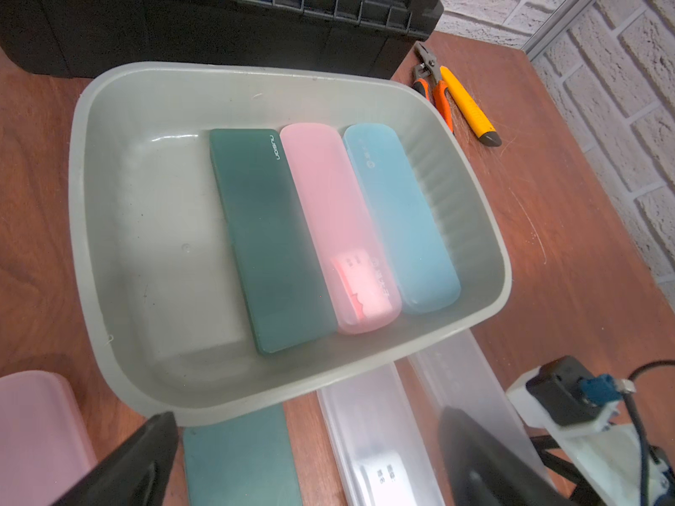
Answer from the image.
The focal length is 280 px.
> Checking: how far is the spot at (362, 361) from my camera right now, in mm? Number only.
196
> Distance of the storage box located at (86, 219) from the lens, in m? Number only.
0.16
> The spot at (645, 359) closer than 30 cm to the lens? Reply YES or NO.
NO
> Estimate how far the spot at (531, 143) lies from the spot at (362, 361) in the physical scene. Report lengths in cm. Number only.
53
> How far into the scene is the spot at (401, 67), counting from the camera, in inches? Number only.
18
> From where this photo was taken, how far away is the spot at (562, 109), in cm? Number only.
67
